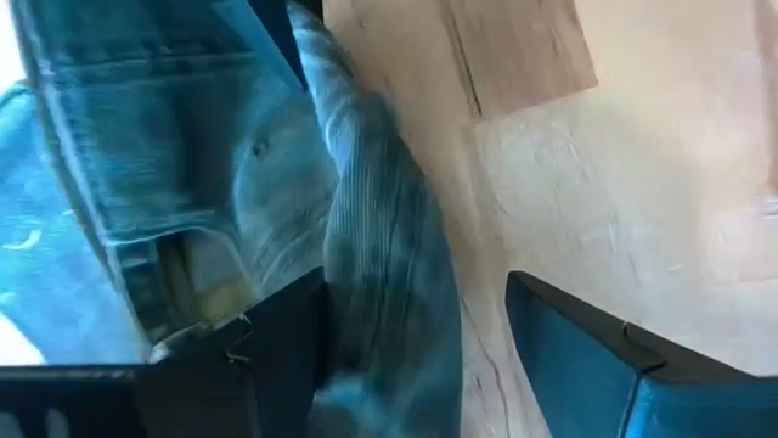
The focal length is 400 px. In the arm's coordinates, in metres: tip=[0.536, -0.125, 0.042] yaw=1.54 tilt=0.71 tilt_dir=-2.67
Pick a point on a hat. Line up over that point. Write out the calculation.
Hat: at (387, 280)
Where the gripper would land: (428, 291)
Offset right in the image ≈ -0.005 m
Offset up in the image ≈ 0.002 m
Image right, in the arm's axes = (cos(yaw), sin(yaw)) = (cos(1.54), sin(1.54)) = (0.031, 1.000)
Image up, in the arm's axes = (-sin(yaw), cos(yaw)) = (-1.000, 0.031)
Move = offset right * image right + offset up * image up = -0.005 * (0.031, 1.000) + 0.002 * (-1.000, 0.031) = (-0.002, -0.005) m
New position = tip + move = (0.536, -0.125) + (-0.002, -0.005) = (0.534, -0.130) m
Length of the move = sqrt((-0.002)^2 + (-0.005)^2) = 0.005 m
Lined up to begin with (within 0.02 m)? 0.005 < 0.02, so yes
